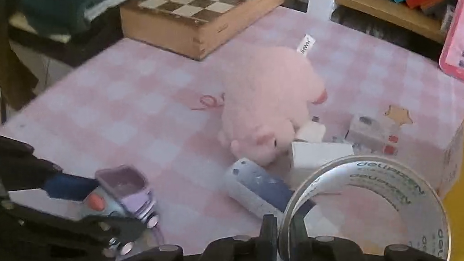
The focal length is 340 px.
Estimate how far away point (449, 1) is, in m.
0.499
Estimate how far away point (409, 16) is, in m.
0.519
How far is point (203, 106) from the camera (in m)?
0.351
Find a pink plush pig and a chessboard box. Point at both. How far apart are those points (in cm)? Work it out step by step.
Pink plush pig: pixel (270, 86), depth ~ 27.1 cm
Chessboard box: pixel (184, 24), depth ~ 38.6 cm
Difference in the image plane ~ 14.7 cm
Depth difference = 38.6 - 27.1 = 11.5 cm
Distance = sqrt(difference in the image plane**2 + depth difference**2) = sqrt(14.7**2 + 11.5**2) = 18.7 cm
